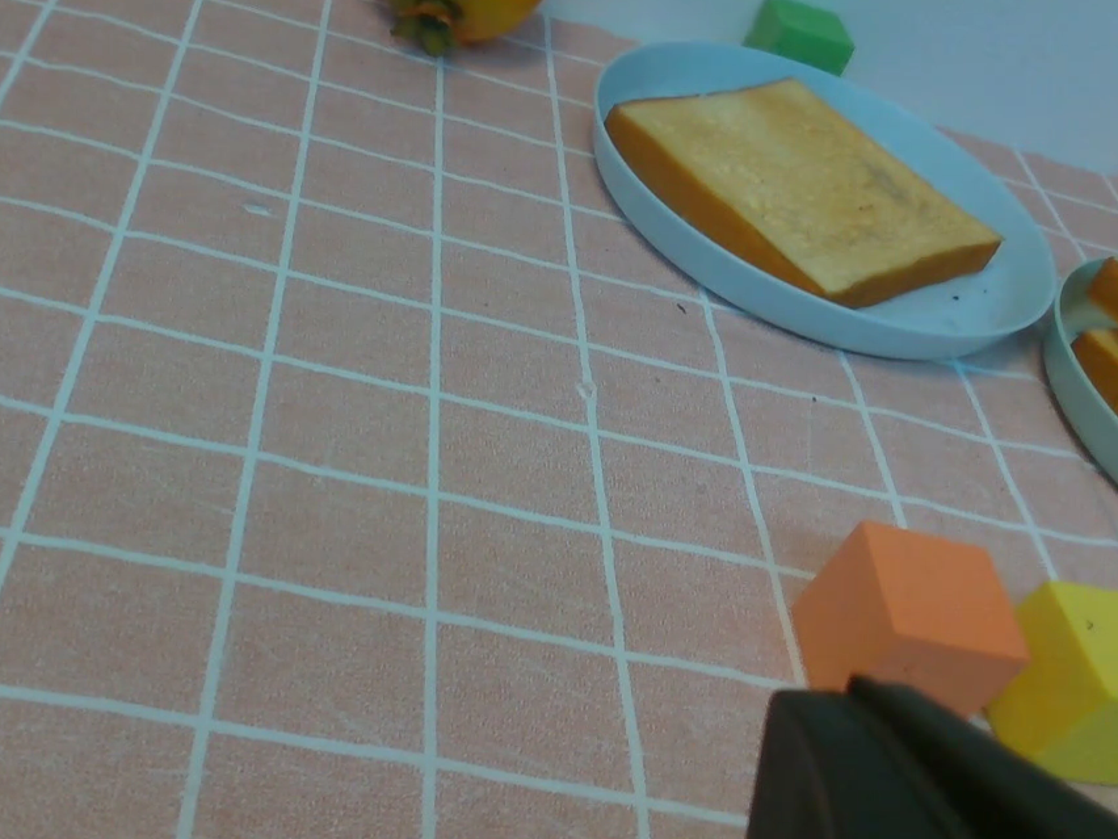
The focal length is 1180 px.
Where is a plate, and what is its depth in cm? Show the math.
Pixel: (955, 315)
Edge pixels: (595, 99), (1041, 314)
Apparent size = √((1041 - 595)² + (314 - 99)²) = 495 px
Physical size ≈ 18.7 cm
Depth = focal length × physical size / apparent size = 1180 × 18.7 / 495 = 44.6 cm
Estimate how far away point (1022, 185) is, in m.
0.561
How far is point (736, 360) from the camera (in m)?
0.398
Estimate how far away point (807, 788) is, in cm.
10.0
